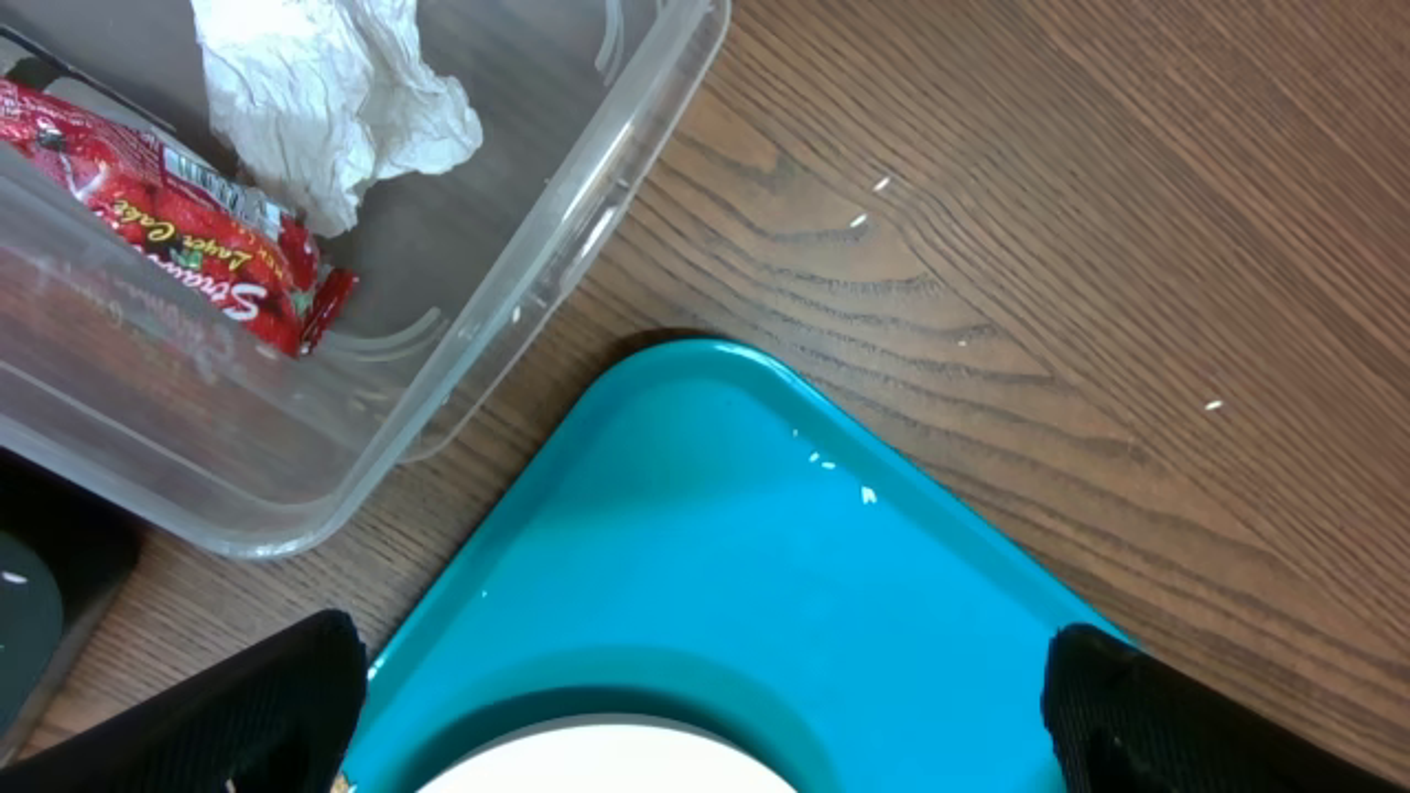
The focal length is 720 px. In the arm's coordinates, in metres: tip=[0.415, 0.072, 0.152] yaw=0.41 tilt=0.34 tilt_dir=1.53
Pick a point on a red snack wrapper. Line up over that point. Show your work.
Red snack wrapper: pixel (203, 223)
Spot straight below the gripper: (635, 431)
Offset right in the picture: about -0.116 m
Offset up in the picture: about 0.066 m
Picture right, in the arm's axes = (cos(yaw), sin(yaw)) = (cos(0.41), sin(0.41)) = (0.917, 0.399)
Picture up, in the arm's axes = (-sin(yaw), cos(yaw)) = (-0.399, 0.917)
Move = offset right * picture right + offset up * picture up = -0.116 * (0.917, 0.399) + 0.066 * (-0.399, 0.917) = (-0.133, 0.014) m
New position = tip + move = (0.415, 0.072) + (-0.133, 0.014) = (0.282, 0.086) m
Distance to move = sqrt((-0.133)^2 + 0.014^2) = 0.134 m
Already lined up (within 0.02 m)? 0.134 >= 0.02, so no
